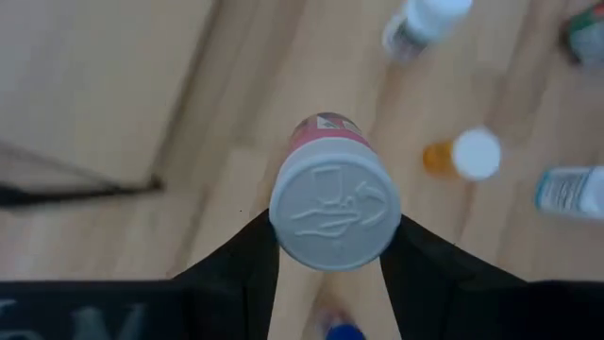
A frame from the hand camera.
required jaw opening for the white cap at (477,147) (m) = 0.044
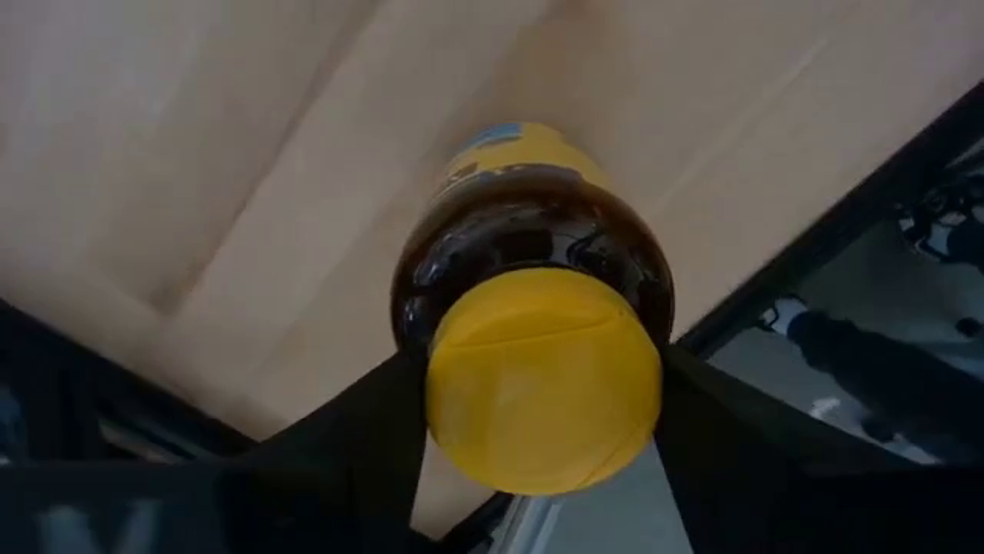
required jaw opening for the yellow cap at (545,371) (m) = 0.044
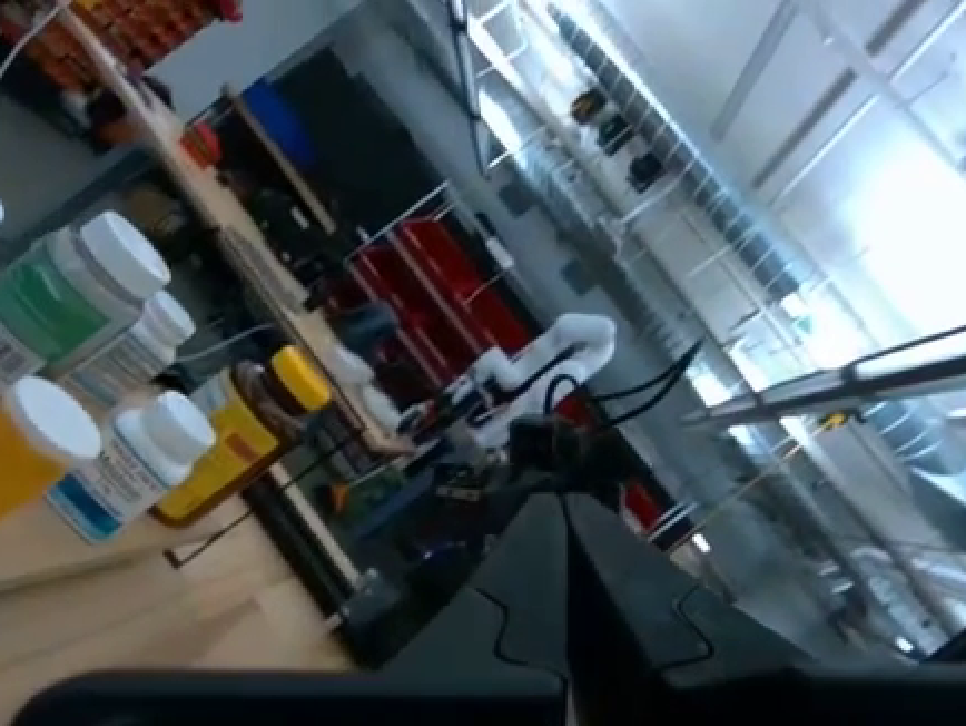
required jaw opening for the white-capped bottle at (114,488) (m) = 0.041
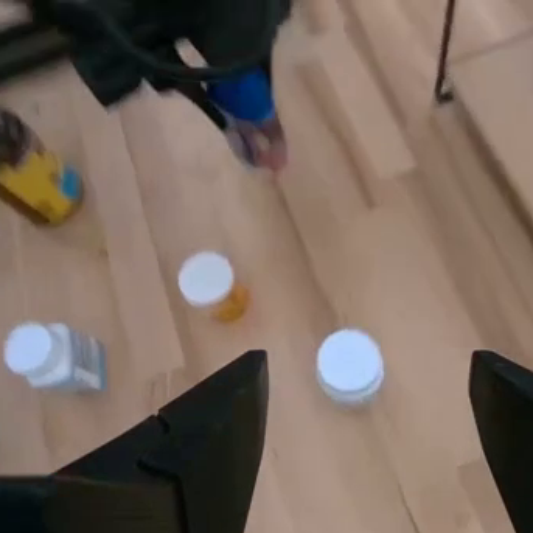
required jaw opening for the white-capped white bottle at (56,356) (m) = 0.052
